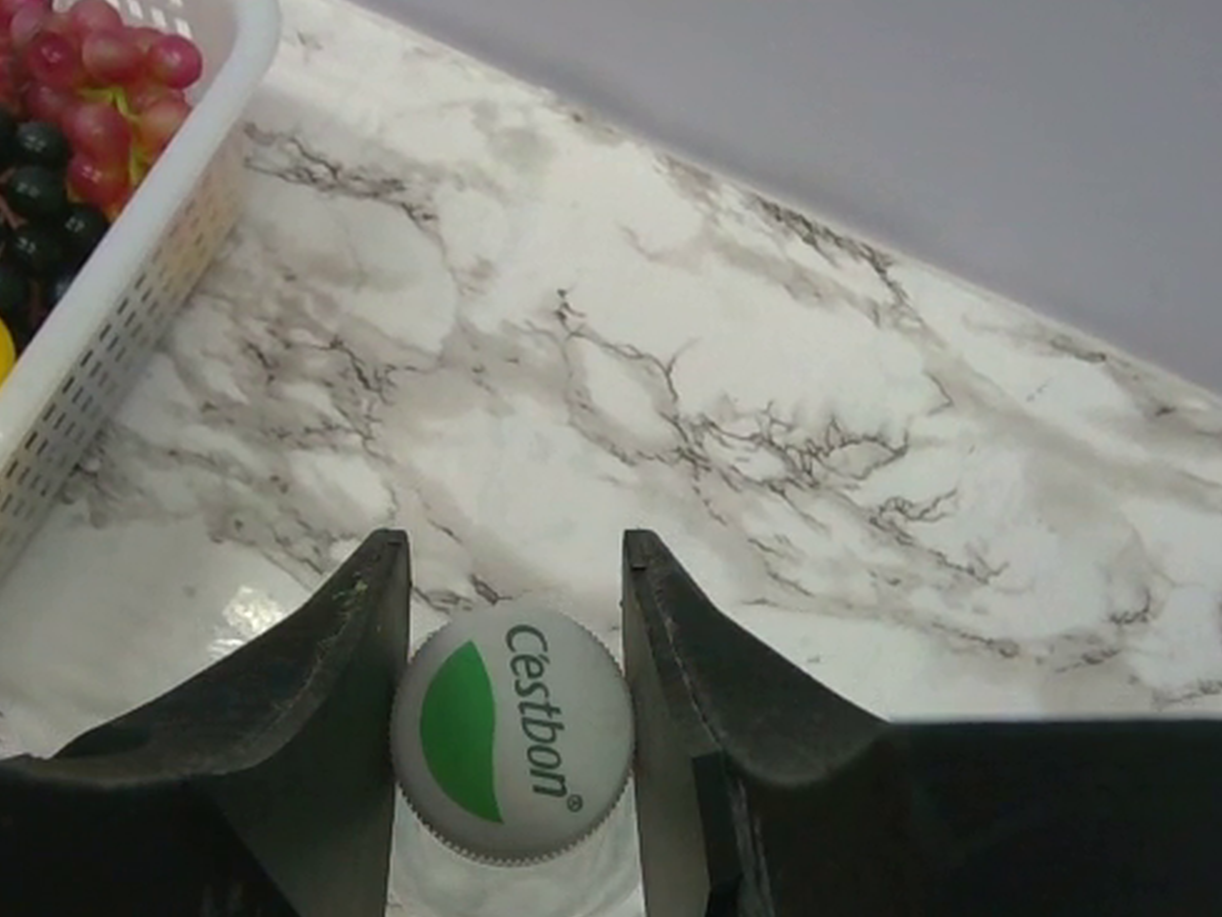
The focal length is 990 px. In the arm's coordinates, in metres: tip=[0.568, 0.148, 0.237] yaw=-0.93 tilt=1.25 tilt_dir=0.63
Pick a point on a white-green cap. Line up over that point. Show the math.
White-green cap: at (511, 735)
Spot straight below the gripper: (536, 707)
Error right in the picture ≈ 0.000 m
Error up in the picture ≈ -0.029 m
Picture right, in the arm's axes = (cos(yaw), sin(yaw)) = (cos(-0.93), sin(-0.93)) = (0.598, -0.802)
Picture up, in the arm's axes = (-sin(yaw), cos(yaw)) = (0.802, 0.598)
Move = error right * picture right + error up * picture up = 0.000 * (0.598, -0.802) + (-0.029) * (0.802, 0.598) = (-0.023, -0.017) m
New position = tip + move = (0.568, 0.148) + (-0.023, -0.017) = (0.545, 0.131) m
Distance to move = sqrt((-0.023)^2 + (-0.017)^2) = 0.029 m
Lined up before the move (within 0.02 m)? 0.029 >= 0.02, so no
